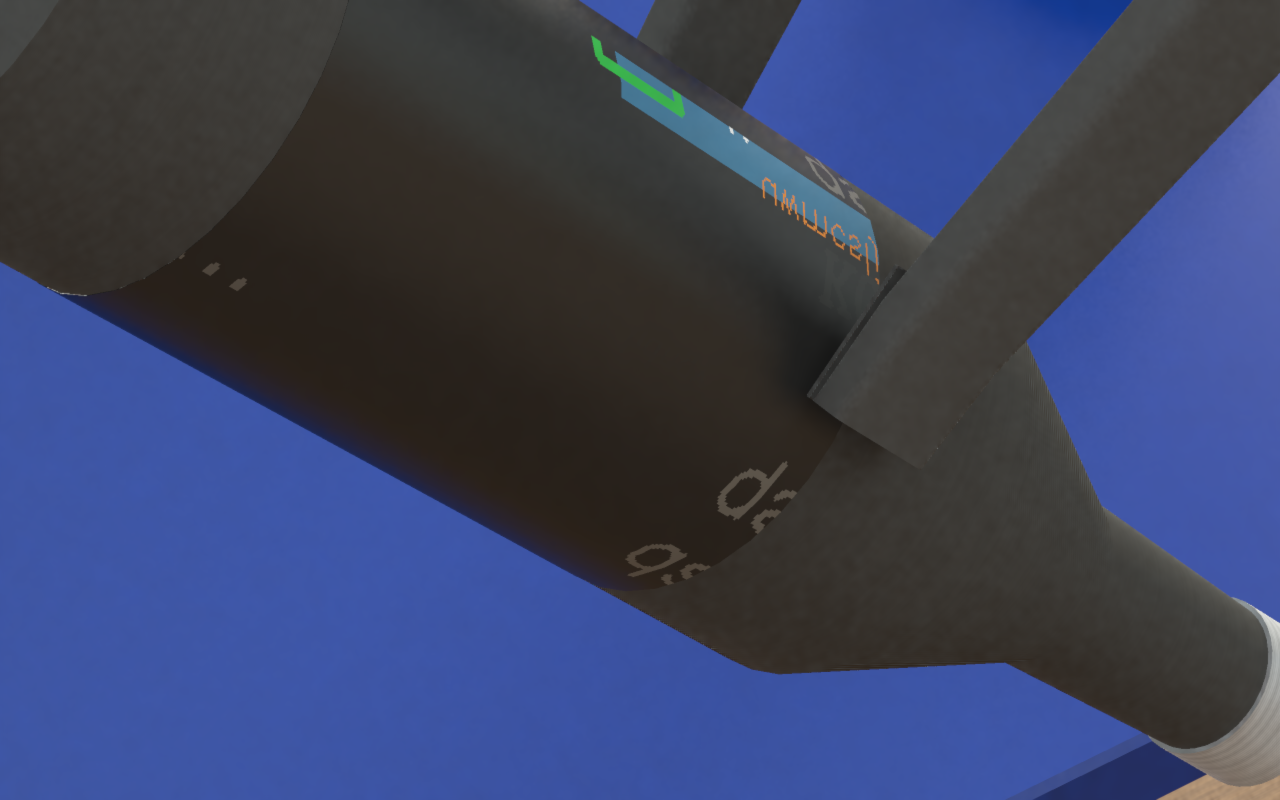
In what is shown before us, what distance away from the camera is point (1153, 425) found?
41.05 inches

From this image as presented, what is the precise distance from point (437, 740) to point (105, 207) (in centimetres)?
41.5

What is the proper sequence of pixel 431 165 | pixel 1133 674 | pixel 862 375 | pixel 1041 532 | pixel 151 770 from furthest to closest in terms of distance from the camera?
pixel 151 770
pixel 1133 674
pixel 1041 532
pixel 862 375
pixel 431 165

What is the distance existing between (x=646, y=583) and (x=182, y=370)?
420 mm

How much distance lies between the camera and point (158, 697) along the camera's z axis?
37.82 inches

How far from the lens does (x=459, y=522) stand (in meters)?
1.006

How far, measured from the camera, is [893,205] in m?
1.098

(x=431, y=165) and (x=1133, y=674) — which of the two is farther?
(x=1133, y=674)

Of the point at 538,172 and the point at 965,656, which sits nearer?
the point at 538,172

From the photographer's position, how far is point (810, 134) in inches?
44.00

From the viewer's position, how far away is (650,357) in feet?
1.971

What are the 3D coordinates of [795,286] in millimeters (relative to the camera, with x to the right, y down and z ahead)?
(23, -17, 616)

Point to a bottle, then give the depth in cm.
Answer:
(590, 335), 59.4 cm

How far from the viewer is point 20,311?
3.452ft

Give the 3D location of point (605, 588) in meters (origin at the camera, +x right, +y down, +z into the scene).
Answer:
(-0.005, 0.030, 0.648)

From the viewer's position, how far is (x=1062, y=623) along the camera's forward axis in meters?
0.688

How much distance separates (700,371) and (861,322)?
27mm
